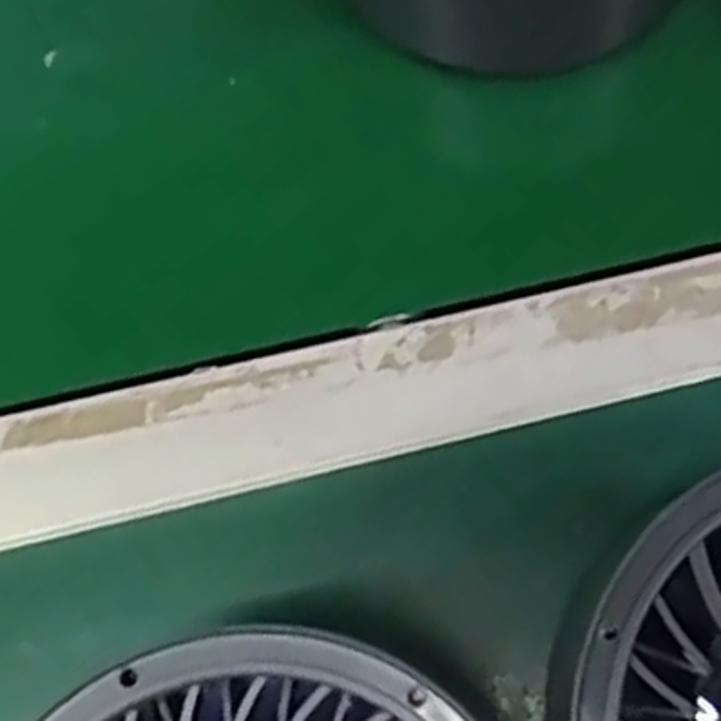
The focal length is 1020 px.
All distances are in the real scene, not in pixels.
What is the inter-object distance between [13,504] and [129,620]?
50mm

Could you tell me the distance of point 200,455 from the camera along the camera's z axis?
330 mm

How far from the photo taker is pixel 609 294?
327 mm

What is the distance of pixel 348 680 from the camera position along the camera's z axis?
0.238m

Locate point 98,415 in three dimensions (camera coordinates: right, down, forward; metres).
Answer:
(-0.081, 0.017, 0.339)

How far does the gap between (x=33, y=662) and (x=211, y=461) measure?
3.21 inches

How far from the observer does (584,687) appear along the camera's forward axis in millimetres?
232

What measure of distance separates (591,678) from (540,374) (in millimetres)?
115

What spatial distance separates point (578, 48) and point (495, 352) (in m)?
0.139

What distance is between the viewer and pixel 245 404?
33.2 cm

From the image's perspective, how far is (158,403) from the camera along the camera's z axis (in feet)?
1.104

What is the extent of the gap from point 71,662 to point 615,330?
19.9 centimetres

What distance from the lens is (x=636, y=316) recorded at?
0.323 m

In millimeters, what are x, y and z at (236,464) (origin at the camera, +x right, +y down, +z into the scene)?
(-37, 32, 327)

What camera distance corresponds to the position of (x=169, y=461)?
0.330 m

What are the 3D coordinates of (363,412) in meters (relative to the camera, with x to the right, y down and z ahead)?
(0.002, 0.016, 0.326)

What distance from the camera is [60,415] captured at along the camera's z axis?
34.0cm

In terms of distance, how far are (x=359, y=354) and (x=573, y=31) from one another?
0.505 ft
